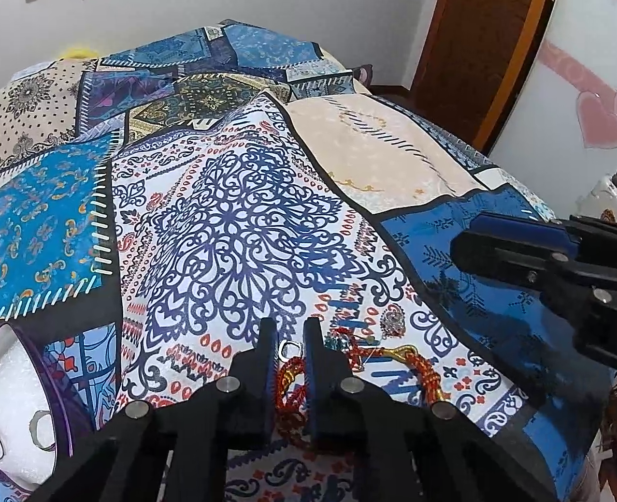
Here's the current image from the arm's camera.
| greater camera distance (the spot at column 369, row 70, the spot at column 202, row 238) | spot at column 369, row 70 |
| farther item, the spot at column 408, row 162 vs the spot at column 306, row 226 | spot at column 408, row 162 |
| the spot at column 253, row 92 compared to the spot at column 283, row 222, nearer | spot at column 283, row 222 |
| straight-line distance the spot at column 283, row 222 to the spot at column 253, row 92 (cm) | 32.7 |
